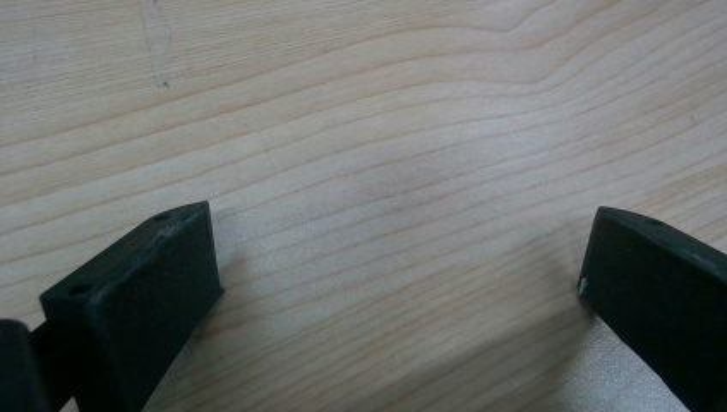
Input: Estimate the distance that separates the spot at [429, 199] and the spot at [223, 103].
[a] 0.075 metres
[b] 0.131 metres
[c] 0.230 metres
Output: a
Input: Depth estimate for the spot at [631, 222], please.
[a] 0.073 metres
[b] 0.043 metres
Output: a
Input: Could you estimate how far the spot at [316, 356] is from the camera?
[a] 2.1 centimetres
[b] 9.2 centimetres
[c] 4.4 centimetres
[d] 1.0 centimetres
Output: b
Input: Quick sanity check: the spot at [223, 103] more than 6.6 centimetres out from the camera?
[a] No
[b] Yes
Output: b
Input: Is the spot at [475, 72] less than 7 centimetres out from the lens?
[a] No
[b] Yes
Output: a
